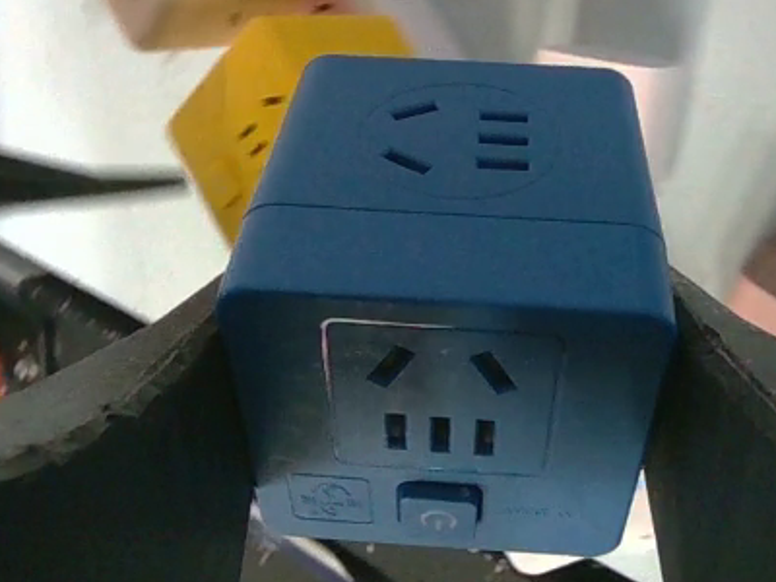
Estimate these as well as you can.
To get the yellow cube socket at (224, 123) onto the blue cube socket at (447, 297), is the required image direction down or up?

down

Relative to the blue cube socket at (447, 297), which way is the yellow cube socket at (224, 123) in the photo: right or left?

left

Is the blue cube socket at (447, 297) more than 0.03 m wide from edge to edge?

yes

